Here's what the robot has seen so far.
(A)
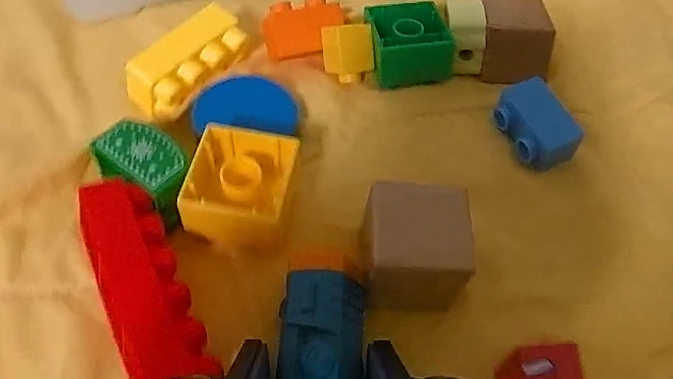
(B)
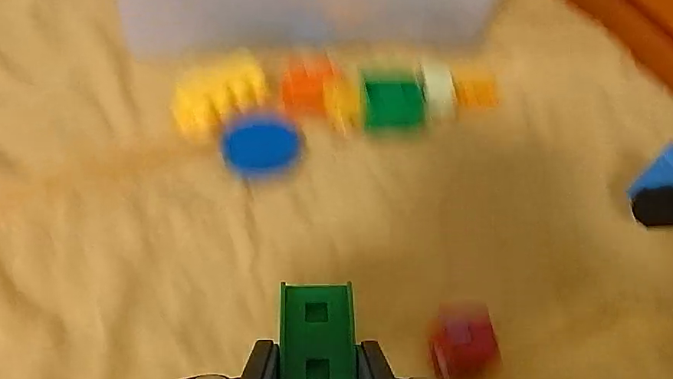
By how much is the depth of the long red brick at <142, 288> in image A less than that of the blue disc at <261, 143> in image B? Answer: 12.3 centimeters
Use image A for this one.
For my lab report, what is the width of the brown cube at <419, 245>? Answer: 3.1 centimeters
